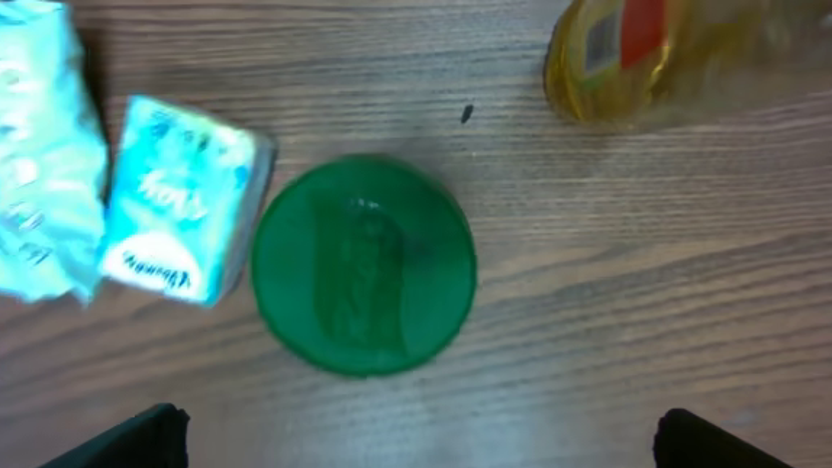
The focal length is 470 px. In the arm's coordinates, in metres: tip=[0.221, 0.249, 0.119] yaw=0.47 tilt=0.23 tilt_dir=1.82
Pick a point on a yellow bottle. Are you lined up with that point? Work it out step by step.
Yellow bottle: at (609, 58)
Spot straight below the gripper: (424, 345)
Error right in the image ≈ 0.055 m
Error up in the image ≈ 0.083 m
Image right, in the arm's axes = (cos(yaw), sin(yaw)) = (cos(0.47), sin(0.47)) = (0.892, 0.453)
Image up, in the arm's axes = (-sin(yaw), cos(yaw)) = (-0.453, 0.892)
Move = error right × image right + error up × image up = 0.055 × (0.892, 0.453) + 0.083 × (-0.453, 0.892) = (0.011, 0.099) m
Target = tip + move = (0.221, 0.249) + (0.011, 0.099) = (0.232, 0.348) m
Distance to move = √(0.011² + 0.099²) = 0.100 m
Lined up (within 0.02 m)? 0.100 ≥ 0.02, so no
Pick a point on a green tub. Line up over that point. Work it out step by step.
Green tub: at (364, 267)
Spot straight below the gripper: (424, 345)
Error right in the image ≈ -0.017 m
Error up in the image ≈ 0.023 m
Image right, in the arm's axes = (cos(yaw), sin(yaw)) = (cos(0.47), sin(0.47)) = (0.892, 0.453)
Image up, in the arm's axes = (-sin(yaw), cos(yaw)) = (-0.453, 0.892)
Move = error right × image right + error up × image up = -0.017 × (0.892, 0.453) + 0.023 × (-0.453, 0.892) = (-0.026, 0.013) m
Target = tip + move = (0.221, 0.249) + (-0.026, 0.013) = (0.195, 0.262) m
Distance to move = √((-0.026)² + 0.013²) = 0.029 m
Lined up before the move (within 0.02 m)? 0.029 ≥ 0.02, so no
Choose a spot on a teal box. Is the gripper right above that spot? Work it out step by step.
Teal box: at (176, 199)
Spot straight below the gripper: (424, 345)
Error right in the image ≈ -0.097 m
Error up in the image ≈ 0.038 m
Image right, in the arm's axes = (cos(yaw), sin(yaw)) = (cos(0.47), sin(0.47)) = (0.892, 0.453)
Image up, in the arm's axes = (-sin(yaw), cos(yaw)) = (-0.453, 0.892)
Move = error right × image right + error up × image up = -0.097 × (0.892, 0.453) + 0.038 × (-0.453, 0.892) = (-0.104, -0.010) m
Target = tip + move = (0.221, 0.249) + (-0.104, -0.010) = (0.117, 0.239) m
Distance to move = √((-0.104)² + (-0.010)²) = 0.104 m
Lined up (within 0.02 m)? 0.104 ≥ 0.02, so no
